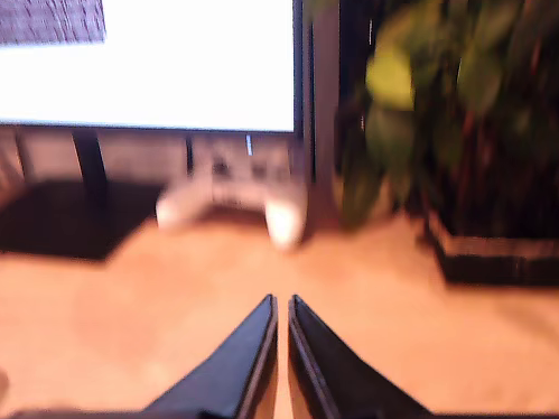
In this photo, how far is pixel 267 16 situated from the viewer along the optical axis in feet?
1.249

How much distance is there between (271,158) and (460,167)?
203 mm

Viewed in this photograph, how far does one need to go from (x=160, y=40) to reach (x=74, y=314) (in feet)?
0.752

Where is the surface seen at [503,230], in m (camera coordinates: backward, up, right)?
(-0.452, -0.018, 0.197)

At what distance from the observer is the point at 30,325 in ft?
1.286

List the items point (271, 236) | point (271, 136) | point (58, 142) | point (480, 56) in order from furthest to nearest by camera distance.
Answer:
point (58, 142) → point (271, 236) → point (271, 136) → point (480, 56)

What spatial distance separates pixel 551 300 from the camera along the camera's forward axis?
392 mm

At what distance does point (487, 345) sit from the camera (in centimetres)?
35.2

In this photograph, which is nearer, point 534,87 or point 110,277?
point 534,87

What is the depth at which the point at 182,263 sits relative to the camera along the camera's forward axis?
0.461 meters

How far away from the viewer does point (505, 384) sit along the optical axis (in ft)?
1.052

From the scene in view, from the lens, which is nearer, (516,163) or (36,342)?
(36,342)

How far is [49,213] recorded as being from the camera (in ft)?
1.834

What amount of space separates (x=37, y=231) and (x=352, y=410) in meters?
0.514

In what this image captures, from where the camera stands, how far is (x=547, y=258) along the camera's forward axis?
0.382 metres

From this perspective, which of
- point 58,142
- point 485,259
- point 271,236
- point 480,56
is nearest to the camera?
point 480,56

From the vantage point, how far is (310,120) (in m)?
0.569

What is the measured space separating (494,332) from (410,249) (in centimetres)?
12.0

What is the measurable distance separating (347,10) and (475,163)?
0.614ft

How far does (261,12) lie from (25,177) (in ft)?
1.440

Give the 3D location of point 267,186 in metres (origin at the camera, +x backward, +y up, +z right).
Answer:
(-0.499, 0.023, -0.012)

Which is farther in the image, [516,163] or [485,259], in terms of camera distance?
[516,163]

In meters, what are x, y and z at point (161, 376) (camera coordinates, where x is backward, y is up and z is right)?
(-0.339, -0.111, -0.078)
